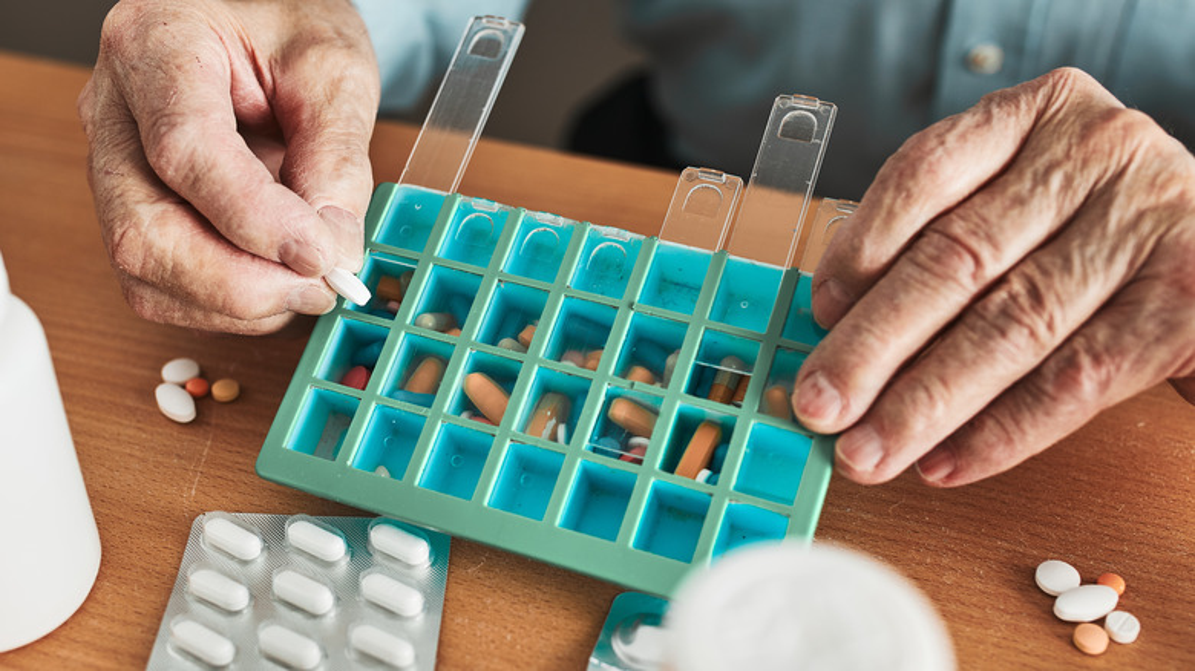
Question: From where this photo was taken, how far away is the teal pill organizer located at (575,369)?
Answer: about 52.0 cm

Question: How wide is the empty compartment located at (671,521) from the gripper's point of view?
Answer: about 2.5 cm

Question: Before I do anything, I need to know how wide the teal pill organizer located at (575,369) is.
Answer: about 20.1 cm

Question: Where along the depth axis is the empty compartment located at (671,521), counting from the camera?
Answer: about 51.0 cm

